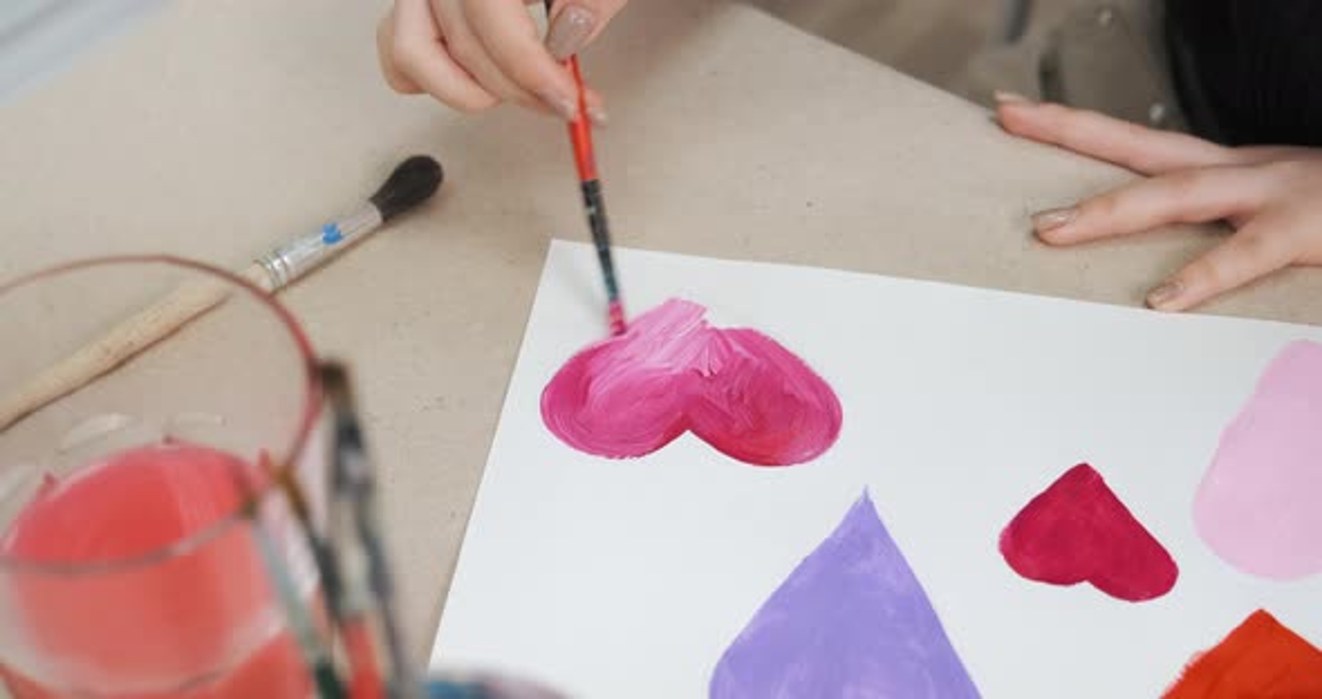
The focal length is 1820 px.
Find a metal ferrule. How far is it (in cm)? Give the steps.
Position in the image: (317, 247)
Endpoints: (267, 274), (379, 211)
Apparent span = √((379 - 267)² + (274 - 211)²) = 129 px
True span ≈ 3.7 cm
Distance from the camera = focal length × true span / apparent span = 1820 × 3.7 / 129 = 52.2 cm
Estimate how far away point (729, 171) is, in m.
0.560
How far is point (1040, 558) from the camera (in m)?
0.471
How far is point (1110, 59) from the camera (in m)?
0.711
